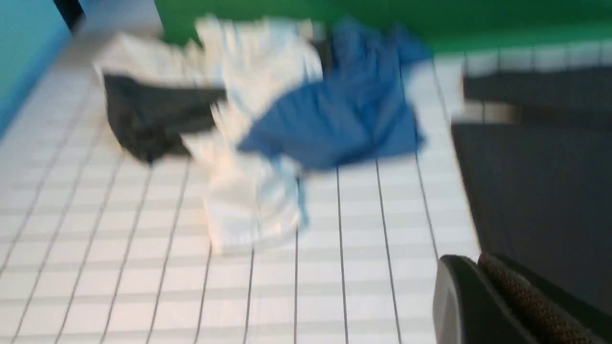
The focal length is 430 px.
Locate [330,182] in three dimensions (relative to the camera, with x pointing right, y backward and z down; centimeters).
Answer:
(2.8, -51.4, 0.6)

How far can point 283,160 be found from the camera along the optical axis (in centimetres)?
51.0

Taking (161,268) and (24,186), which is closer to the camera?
(161,268)

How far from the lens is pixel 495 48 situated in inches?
25.16

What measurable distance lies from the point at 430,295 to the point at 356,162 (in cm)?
18.1

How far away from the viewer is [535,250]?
0.423 m

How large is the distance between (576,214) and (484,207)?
8.8 centimetres

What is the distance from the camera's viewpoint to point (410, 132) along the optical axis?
0.537 meters

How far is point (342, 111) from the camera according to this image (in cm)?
52.4

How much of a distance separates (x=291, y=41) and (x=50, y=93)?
15.76 inches

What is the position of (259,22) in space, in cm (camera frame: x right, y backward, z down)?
(-7.1, -63.9, -22.9)

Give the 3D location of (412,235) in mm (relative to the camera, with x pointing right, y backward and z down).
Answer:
(111, -456, 62)

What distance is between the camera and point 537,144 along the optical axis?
508mm

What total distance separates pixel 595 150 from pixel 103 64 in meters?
0.660

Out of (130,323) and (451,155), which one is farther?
(451,155)

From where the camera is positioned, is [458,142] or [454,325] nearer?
[454,325]

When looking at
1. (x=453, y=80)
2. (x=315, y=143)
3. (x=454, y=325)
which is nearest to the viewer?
(x=454, y=325)

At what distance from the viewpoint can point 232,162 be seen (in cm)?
49.0

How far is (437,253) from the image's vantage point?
440mm

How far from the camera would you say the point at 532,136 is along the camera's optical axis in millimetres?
516

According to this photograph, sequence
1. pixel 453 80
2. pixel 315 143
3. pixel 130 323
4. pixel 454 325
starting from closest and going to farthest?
pixel 454 325 < pixel 130 323 < pixel 315 143 < pixel 453 80

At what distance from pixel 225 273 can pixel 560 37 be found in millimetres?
574

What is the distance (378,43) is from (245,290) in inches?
15.31
